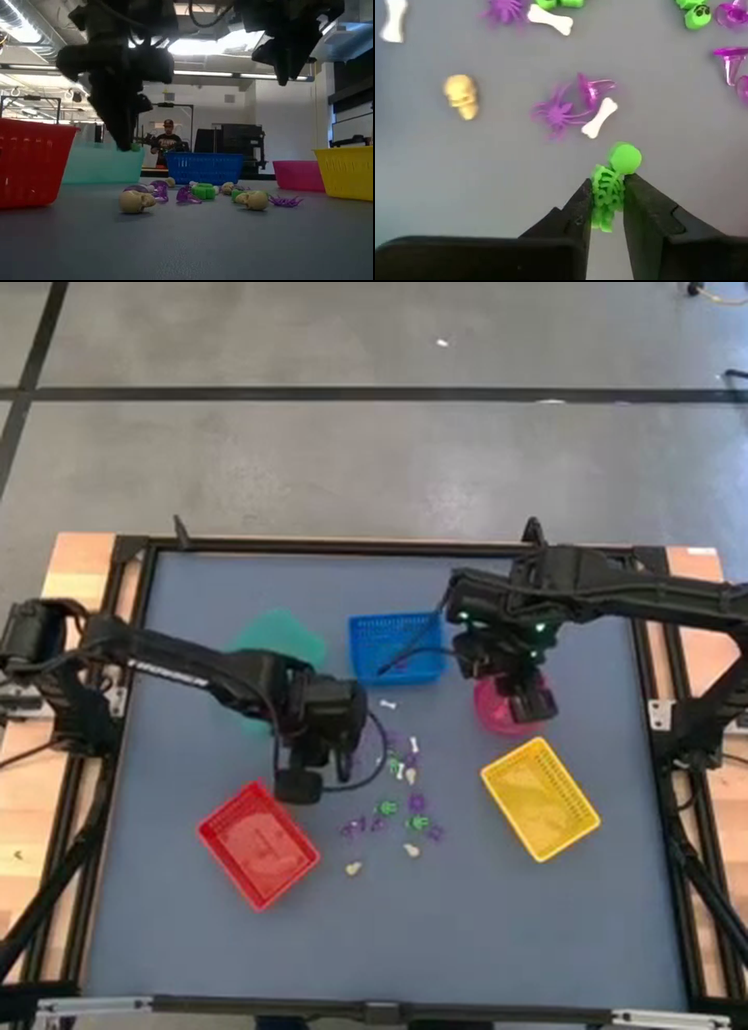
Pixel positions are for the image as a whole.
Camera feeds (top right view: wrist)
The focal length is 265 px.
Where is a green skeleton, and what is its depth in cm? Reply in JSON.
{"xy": [606, 194], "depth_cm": 9.9}
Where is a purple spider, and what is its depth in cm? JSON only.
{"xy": [556, 114], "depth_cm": 15.4}
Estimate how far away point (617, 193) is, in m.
0.097
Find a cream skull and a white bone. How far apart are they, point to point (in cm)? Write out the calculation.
Cream skull: at (462, 96), depth ~ 14.5 cm
White bone: at (599, 118), depth ~ 15.4 cm
Gap across the image ~ 7.7 cm
Depth gap = 15.4 - 14.5 = 0.9 cm
Straight-line distance = sqrt(gap across the image**2 + depth gap**2) = sqrt(7.7**2 + 0.9**2) = 7.8 cm
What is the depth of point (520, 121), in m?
0.156
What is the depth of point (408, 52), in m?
0.151
